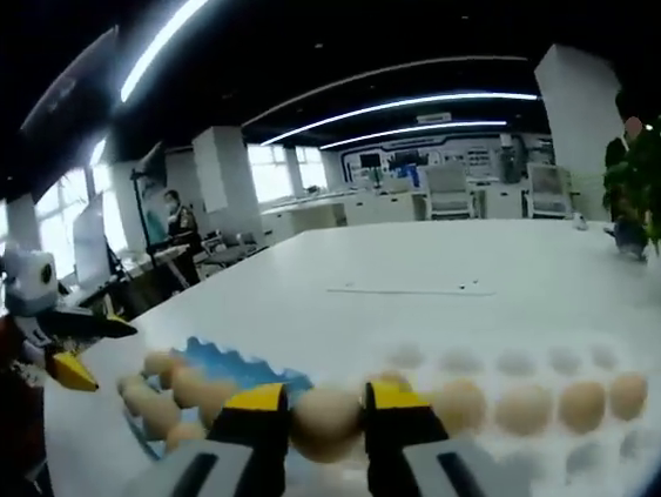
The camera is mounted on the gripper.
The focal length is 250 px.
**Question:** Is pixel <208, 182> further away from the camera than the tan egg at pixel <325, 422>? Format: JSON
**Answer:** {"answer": true}

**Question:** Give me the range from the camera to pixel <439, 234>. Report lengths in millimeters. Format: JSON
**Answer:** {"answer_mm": 709}

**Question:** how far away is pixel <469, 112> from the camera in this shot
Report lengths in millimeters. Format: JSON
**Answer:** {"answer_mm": 4903}

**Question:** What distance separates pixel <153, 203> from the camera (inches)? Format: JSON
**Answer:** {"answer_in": 58.6}

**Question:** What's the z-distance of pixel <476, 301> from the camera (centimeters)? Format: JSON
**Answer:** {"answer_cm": 31.1}

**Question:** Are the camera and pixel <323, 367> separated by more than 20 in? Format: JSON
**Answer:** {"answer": false}

